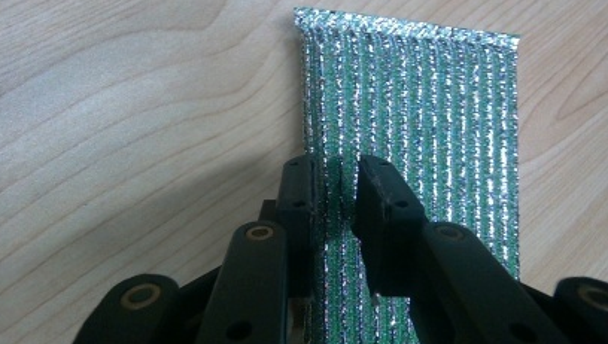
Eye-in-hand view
[INFO] the spot at [45, 306]-the spot at [237, 256] closer to camera: spot at [237, 256]
[INFO] the spot at [415, 34] depth value (mm): 117
[INFO] depth to the spot at [124, 267] (mm): 106
[INFO] sensor-to-spot at [36, 291] distance (mm): 100
[INFO] depth of the spot at [219, 75] (mm): 116
[INFO] the spot at [179, 276] depth from viewpoint (mm): 110
[INFO] the spot at [237, 256] to the spot at [219, 75] dist (mm): 75
